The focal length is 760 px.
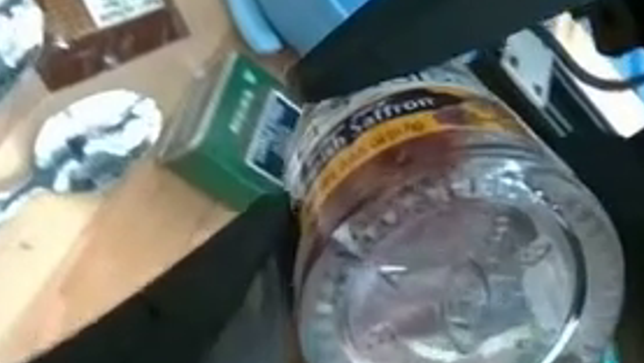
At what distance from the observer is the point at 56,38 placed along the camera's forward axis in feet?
1.05

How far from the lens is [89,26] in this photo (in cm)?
33.1

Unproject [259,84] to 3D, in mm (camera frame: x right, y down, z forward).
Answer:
(-28, -45, 354)

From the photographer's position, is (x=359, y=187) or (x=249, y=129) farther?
(x=249, y=129)

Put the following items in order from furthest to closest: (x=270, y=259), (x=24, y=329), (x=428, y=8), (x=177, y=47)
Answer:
(x=177, y=47), (x=24, y=329), (x=428, y=8), (x=270, y=259)

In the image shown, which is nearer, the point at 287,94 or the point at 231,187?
the point at 231,187

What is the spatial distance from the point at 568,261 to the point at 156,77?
11.29 inches

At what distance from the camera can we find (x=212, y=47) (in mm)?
378

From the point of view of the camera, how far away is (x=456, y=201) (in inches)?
3.45

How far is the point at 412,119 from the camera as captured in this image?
10.2 cm

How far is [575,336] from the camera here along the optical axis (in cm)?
9.3

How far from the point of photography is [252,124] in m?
0.34

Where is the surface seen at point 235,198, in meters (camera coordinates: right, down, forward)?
(-0.037, 0.007, 0.346)

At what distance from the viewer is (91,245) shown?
1.012 feet

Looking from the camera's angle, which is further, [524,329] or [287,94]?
[287,94]

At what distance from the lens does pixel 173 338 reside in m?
0.07

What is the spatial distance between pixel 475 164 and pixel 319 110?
40 mm

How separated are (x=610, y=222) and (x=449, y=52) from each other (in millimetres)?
40

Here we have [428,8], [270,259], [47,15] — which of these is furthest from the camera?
[47,15]

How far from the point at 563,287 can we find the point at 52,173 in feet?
0.81

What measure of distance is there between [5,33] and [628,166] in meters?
0.23

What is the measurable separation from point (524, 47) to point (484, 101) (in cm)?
46.2

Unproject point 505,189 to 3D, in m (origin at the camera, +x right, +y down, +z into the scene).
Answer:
(0.021, 0.001, 0.087)
